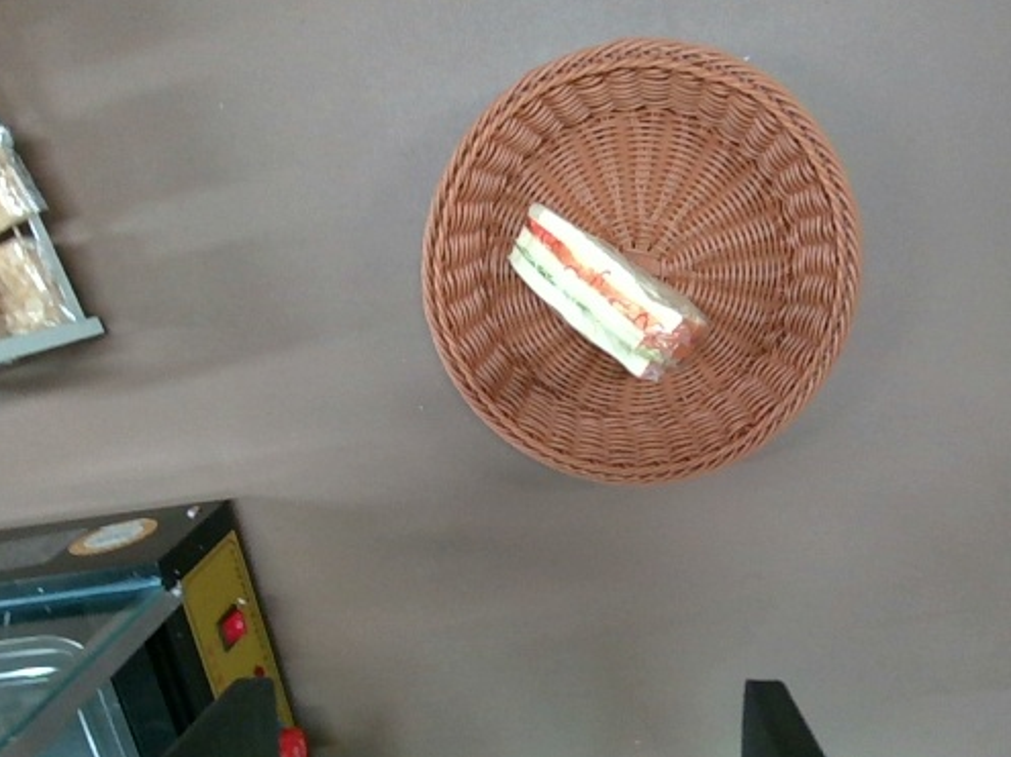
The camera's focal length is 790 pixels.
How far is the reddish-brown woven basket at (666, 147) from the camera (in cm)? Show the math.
True size ~ 29.1 cm
Edges: (541, 460), (740, 63)
Size in pixels = sqrt((740 - 541)**2 + (460 - 63)**2) = 444 px
Distance = focal length * true size / size in pixels = 790 * 29.1 / 444 = 51.8 cm
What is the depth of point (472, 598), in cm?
66.8
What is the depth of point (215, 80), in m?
0.550
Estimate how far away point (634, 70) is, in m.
0.497
